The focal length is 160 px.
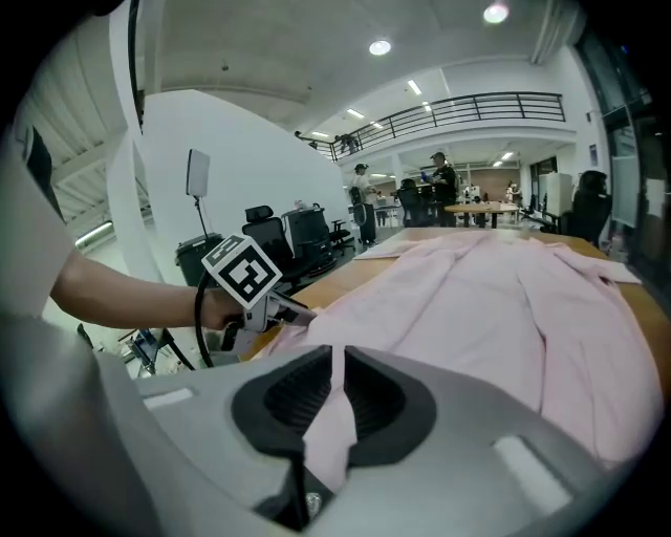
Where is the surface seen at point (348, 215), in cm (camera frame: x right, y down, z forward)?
(32.9, -146.1, 421.4)

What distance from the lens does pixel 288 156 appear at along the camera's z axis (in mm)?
2627

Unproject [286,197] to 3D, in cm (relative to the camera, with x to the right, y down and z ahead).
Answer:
(-90.5, -128.6, 265.5)

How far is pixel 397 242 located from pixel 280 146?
3.148m

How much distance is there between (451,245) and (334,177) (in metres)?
4.018

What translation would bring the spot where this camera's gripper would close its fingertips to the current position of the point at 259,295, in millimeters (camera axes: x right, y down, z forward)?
(-81, -22, 63)

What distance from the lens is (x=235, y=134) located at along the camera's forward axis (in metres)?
1.820

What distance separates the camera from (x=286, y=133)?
8.317 ft

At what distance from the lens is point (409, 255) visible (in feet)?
1.462

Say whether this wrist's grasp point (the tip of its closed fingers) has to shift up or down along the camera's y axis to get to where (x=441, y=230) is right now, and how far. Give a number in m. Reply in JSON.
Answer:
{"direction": "up", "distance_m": 0.253}

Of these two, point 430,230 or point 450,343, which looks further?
point 430,230

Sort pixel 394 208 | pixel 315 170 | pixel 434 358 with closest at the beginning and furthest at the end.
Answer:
pixel 434 358, pixel 315 170, pixel 394 208

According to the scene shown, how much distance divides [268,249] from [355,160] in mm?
5065

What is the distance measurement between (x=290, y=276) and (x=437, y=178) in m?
2.995

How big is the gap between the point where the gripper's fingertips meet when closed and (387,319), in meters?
0.170

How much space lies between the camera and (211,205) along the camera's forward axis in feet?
5.851

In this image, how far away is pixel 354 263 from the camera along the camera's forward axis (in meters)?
0.546

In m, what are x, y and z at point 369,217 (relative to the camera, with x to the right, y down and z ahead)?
(0.721, -1.116, 3.329)

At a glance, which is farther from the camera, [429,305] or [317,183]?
[317,183]

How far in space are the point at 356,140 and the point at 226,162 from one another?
4942 millimetres

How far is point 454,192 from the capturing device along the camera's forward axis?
2322 millimetres

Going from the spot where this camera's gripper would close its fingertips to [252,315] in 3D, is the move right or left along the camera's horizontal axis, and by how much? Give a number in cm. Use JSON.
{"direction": "left", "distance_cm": 10.5}

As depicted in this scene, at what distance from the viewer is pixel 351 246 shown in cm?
354.3

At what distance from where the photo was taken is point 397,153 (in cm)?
406.0

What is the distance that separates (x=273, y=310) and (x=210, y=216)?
2.427 m

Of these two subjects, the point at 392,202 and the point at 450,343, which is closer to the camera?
the point at 450,343

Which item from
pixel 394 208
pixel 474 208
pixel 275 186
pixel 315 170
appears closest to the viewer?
pixel 474 208
